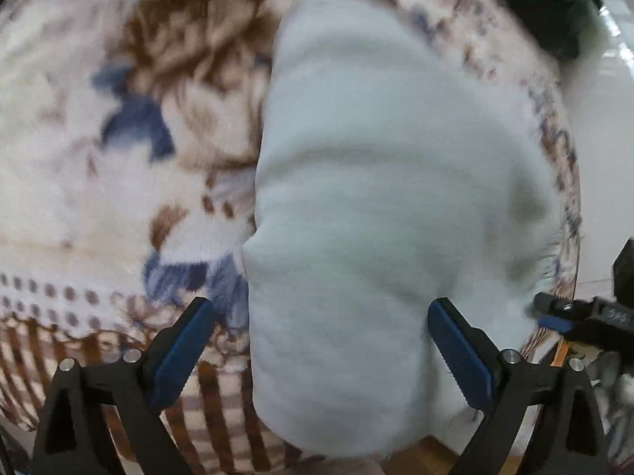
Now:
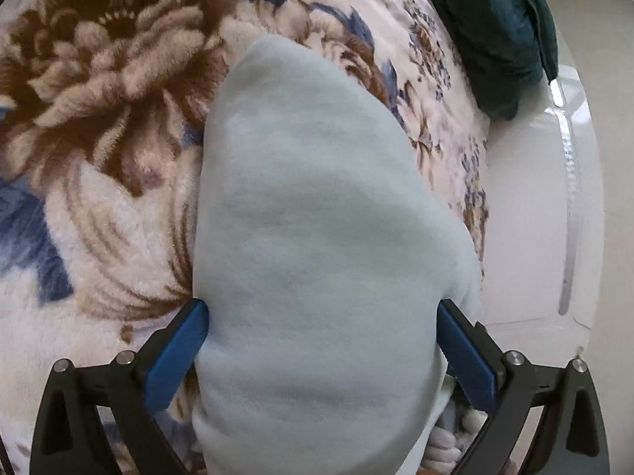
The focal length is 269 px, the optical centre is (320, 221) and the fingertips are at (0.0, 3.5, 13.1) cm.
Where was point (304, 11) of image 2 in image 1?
out of view
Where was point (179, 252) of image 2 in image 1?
[255, 130]
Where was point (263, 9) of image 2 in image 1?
out of view
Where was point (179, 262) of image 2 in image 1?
[255, 136]
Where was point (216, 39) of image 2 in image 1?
[262, 11]
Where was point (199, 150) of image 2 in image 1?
[269, 66]
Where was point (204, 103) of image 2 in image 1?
[267, 42]
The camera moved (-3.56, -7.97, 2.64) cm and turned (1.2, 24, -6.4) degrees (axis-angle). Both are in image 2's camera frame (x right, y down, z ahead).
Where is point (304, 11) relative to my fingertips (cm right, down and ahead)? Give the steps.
In image 1: out of view, so can't triangulate
Depth by eye ≈ 16.3 cm
Right of the camera ≈ -1.3 cm
Down from the camera ≈ -16.4 cm
Offset = (right, down, depth) - fingertips = (-1.3, -16.4, 16.3) - (0.0, 3.5, 13.1) = (-1.3, -19.9, 3.2) cm
Between the fingers? no
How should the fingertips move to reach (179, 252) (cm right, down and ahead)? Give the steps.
In image 1: (255, 130)
Lens distortion: too large to triangulate
Depth by eye ≈ 11.1 cm
Right of the camera ≈ -6.5 cm
Down from the camera ≈ 1.5 cm
Offset = (right, down, depth) - fingertips = (-6.5, 1.5, 11.1) - (0.0, 3.5, 13.1) = (-6.5, -2.0, -2.0) cm
Between the fingers? no
